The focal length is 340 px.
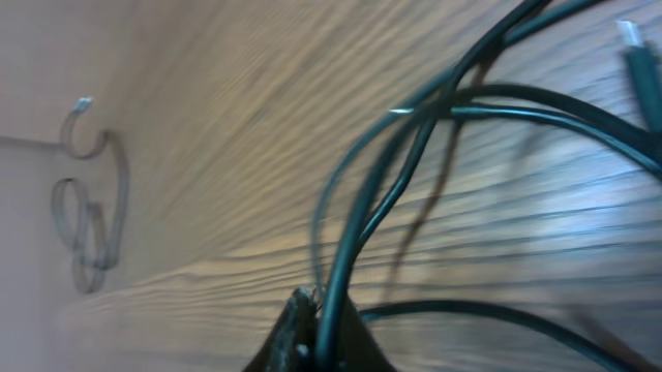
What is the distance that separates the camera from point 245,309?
23.4cm

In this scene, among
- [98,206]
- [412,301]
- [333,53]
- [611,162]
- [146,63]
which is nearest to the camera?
[611,162]

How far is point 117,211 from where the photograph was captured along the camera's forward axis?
0.458 meters

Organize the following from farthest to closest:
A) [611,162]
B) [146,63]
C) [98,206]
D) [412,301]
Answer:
[98,206], [146,63], [412,301], [611,162]

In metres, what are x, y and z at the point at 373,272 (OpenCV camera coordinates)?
(0.022, 0.043, 0.163)

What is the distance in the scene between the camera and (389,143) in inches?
6.31

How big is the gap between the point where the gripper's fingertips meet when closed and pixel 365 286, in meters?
0.075

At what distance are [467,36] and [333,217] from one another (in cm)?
10.6

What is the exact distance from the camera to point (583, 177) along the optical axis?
108 mm

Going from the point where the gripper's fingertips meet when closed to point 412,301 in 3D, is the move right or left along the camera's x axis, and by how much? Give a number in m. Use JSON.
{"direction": "right", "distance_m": 0.037}

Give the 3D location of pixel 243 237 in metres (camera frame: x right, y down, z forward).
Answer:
(-0.061, 0.038, 0.242)

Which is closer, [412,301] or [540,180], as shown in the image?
[540,180]

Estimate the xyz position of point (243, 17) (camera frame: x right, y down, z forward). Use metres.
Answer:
(-0.066, -0.130, 0.260)

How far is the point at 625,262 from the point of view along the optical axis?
10.0cm

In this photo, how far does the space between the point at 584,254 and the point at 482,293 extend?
37 mm

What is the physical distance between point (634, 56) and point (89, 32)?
0.630 m

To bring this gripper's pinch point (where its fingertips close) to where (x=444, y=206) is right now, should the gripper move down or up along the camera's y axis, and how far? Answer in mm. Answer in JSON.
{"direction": "up", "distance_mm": 26}

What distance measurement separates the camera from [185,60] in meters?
0.331

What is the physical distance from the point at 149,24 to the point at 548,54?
451 millimetres

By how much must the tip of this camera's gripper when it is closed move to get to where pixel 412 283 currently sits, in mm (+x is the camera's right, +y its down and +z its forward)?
(37, 9, 54)

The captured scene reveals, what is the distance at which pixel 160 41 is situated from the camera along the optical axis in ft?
1.256

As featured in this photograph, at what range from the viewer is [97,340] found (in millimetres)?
491

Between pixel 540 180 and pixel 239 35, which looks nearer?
pixel 540 180

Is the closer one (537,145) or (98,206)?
(537,145)

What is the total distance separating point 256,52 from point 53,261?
85.8 cm

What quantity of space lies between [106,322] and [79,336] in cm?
17.4

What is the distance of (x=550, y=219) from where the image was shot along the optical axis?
11.4 centimetres
